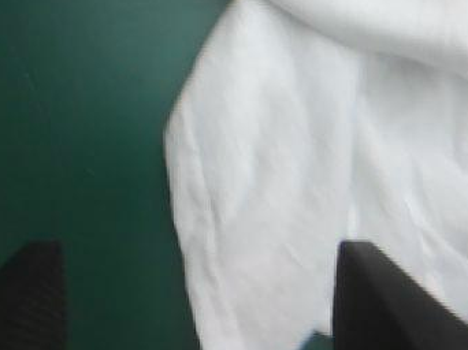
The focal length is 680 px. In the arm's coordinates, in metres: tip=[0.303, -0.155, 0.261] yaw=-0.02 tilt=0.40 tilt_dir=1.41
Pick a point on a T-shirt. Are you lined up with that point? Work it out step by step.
T-shirt: pixel (423, 22)
Spot straight below the gripper: (179, 196)
Error right in the picture ≈ 0.109 m
Error up in the picture ≈ 0.073 m
Picture right, in the arm's axes = (cos(yaw), sin(yaw)) = (cos(-0.02), sin(-0.02)) = (1.000, -0.020)
Picture up, in the arm's axes = (-sin(yaw), cos(yaw)) = (0.020, 1.000)
Move = error right × picture right + error up × picture up = 0.109 × (1.000, -0.020) + 0.073 × (0.020, 1.000) = (0.110, 0.071) m
Goal = tip + move = (0.303, -0.155) + (0.110, 0.071) = (0.413, -0.084) m
Distance to move = √(0.110² + 0.071²) = 0.131 m
Lined up (within 0.02 m)? 0.131 ≥ 0.02, so no
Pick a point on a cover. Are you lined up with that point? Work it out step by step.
Cover: pixel (279, 145)
Spot straight below the gripper: (179, 196)
Error right in the picture ≈ 0.046 m
Error up in the picture ≈ 0.021 m
Picture right, in the arm's axes = (cos(yaw), sin(yaw)) = (cos(-0.02), sin(-0.02)) = (1.000, -0.020)
Picture up, in the arm's axes = (-sin(yaw), cos(yaw)) = (0.020, 1.000)
Move = error right × picture right + error up × picture up = 0.046 × (1.000, -0.020) + 0.021 × (0.020, 1.000) = (0.046, 0.020) m
Goal = tip + move = (0.303, -0.155) + (0.046, 0.020) = (0.349, -0.135) m
Distance to move = √(0.046² + 0.020²) = 0.050 m
Lined up (within 0.02 m)? 0.050 ≥ 0.02, so no
